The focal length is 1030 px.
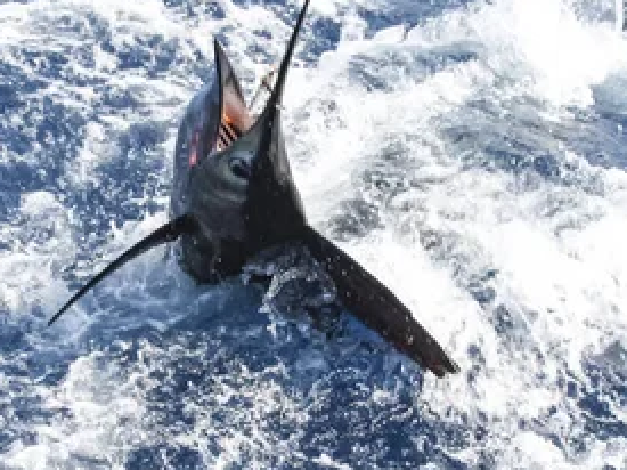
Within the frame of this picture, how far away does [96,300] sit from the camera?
326 inches

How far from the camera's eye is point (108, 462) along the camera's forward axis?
6.53 meters

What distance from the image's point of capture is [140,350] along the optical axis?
25.2 feet

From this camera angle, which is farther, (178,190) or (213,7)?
(213,7)

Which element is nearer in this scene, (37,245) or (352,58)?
(37,245)

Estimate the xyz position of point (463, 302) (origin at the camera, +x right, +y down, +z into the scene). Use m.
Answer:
(1.16, 0.52, 8.07)

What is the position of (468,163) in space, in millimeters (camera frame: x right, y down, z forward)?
(1472, -679, 10027)

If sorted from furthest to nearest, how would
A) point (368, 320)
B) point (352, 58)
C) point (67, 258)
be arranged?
point (352, 58)
point (67, 258)
point (368, 320)

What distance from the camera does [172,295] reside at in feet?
27.3

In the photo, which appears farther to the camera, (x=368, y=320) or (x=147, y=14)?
(x=147, y=14)

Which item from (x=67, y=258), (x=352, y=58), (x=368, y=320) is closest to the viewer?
(x=368, y=320)

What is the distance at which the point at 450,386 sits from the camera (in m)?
7.32

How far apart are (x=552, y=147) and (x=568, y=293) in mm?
2635

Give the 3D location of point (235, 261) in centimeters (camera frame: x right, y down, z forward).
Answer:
(-58, 20, 772)

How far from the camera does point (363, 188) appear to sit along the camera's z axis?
9.50 meters

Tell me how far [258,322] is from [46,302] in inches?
66.2

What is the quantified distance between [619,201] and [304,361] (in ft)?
11.5

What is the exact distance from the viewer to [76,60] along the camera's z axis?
450 inches

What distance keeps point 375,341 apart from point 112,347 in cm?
198

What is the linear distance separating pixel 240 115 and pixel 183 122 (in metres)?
0.49

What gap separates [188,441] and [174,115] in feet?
15.8

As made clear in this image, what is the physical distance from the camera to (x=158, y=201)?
931cm

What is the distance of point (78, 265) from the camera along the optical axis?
8432 mm
